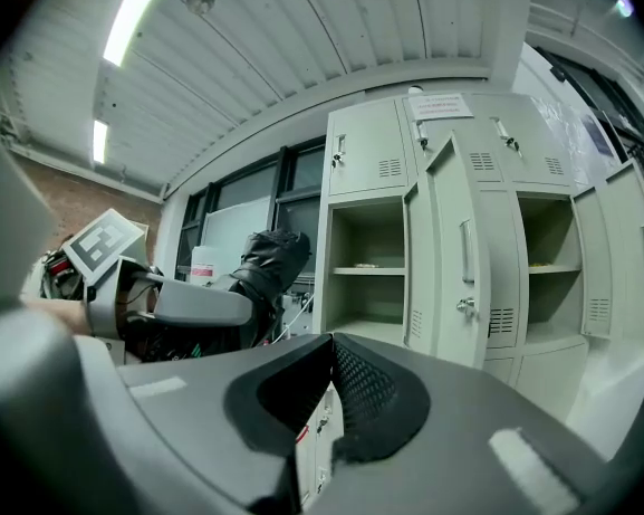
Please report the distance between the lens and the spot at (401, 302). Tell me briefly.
It's roughly 74 cm from the lens.
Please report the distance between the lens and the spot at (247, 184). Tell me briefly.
It's roughly 210 cm from the lens.
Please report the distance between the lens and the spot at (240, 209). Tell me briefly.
It's roughly 202 cm from the lens.
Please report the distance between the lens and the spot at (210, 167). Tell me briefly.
It's roughly 210 cm from the lens.
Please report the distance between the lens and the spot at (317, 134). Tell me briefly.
It's roughly 149 cm from the lens.
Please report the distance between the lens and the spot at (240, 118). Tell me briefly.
It's roughly 148 cm from the lens.
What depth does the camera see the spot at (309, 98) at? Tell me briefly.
Around 119 cm.
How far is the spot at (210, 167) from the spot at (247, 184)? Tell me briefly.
Somewhere around 75 cm.
